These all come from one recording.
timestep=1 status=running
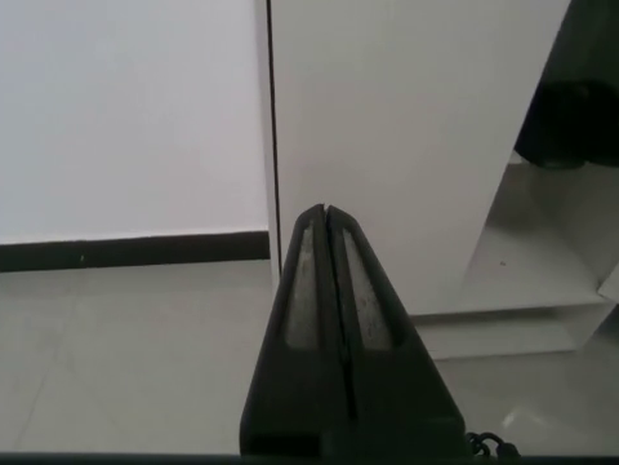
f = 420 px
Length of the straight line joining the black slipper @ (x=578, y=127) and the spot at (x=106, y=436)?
Roughly 68.3 cm.
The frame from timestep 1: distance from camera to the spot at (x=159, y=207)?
The camera is 67.8 cm from the spot at (x=159, y=207).
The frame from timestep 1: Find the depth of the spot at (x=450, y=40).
Around 31.4 cm.
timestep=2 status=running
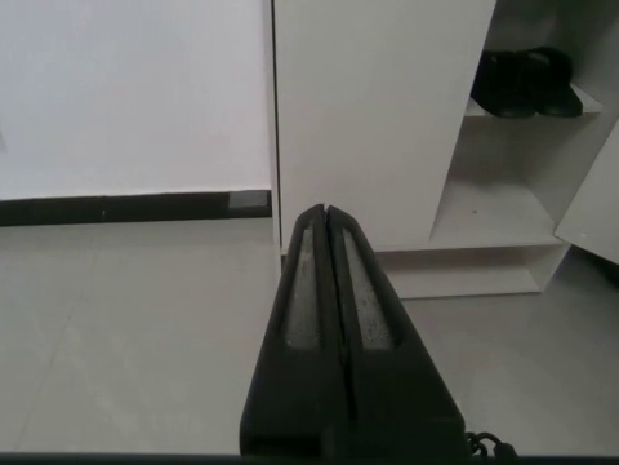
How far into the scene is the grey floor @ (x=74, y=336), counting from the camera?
Approximately 64.3 cm.
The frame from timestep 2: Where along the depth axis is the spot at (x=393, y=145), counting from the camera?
Roughly 50.5 cm.
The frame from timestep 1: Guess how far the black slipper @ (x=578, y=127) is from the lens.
48.5 cm from the camera.
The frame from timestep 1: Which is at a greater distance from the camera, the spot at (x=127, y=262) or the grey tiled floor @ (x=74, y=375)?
the spot at (x=127, y=262)
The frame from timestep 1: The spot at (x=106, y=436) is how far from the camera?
That's 53.4 cm.
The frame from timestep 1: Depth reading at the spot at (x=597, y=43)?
Looks like 56.2 cm.
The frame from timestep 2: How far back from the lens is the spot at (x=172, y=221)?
Maybe 83.3 cm.
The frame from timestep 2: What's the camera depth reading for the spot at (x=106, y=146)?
I'd say 73.2 cm.
